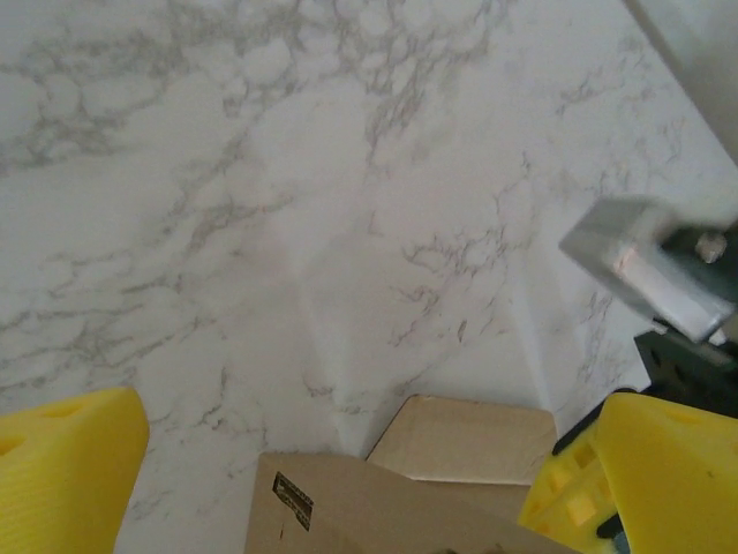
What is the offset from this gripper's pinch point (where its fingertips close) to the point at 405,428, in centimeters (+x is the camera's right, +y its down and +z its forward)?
(2.1, 5.8, 16.2)

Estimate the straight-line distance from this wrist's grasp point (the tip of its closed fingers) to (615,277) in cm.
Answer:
8.4

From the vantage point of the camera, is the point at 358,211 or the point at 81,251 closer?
the point at 81,251

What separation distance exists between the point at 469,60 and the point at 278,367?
0.902 ft

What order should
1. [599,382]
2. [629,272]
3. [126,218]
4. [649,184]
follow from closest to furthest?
1. [629,272]
2. [126,218]
3. [599,382]
4. [649,184]

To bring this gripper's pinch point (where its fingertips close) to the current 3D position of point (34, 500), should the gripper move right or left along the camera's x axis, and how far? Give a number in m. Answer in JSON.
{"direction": "left", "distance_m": 0.050}

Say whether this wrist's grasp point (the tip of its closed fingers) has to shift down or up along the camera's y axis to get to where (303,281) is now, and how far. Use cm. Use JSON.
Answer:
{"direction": "up", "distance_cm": 2.6}

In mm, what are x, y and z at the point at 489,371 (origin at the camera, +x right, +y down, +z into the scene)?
(79, 62, 293)

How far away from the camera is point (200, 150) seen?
24.3cm

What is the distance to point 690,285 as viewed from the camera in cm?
12.2

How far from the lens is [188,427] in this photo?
0.212 meters

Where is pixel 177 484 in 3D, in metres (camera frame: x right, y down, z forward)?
(-0.087, 0.096, 0.205)

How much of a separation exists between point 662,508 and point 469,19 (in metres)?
0.379

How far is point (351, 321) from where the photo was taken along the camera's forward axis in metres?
0.259

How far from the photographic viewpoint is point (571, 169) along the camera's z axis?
37.4 cm

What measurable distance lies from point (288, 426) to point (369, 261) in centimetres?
10.4

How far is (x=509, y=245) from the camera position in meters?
0.325

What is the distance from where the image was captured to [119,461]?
0.086 m

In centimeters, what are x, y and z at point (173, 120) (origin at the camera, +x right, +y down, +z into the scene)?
(-10.4, -8.3, 24.0)

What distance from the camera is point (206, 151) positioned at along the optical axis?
24.5 cm

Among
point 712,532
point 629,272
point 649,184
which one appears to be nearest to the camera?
point 712,532

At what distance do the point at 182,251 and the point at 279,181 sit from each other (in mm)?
67

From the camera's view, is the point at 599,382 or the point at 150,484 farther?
the point at 599,382

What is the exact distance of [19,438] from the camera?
7.0 centimetres

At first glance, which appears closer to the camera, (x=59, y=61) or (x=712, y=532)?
(x=712, y=532)

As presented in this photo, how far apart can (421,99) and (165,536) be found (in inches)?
11.73
